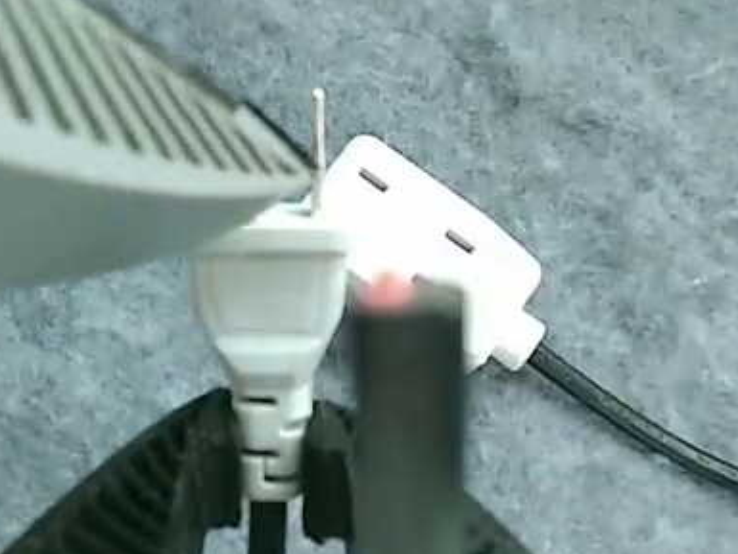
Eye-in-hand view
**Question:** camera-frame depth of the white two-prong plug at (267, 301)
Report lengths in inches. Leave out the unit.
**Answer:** 4.5

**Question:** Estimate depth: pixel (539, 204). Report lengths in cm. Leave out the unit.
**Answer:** 21.5

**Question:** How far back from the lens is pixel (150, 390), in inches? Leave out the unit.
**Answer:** 7.7

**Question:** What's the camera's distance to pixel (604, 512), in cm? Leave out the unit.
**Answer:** 18.8

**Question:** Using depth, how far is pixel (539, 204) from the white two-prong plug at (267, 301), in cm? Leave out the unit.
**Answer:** 11.6

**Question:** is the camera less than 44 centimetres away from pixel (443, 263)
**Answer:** yep

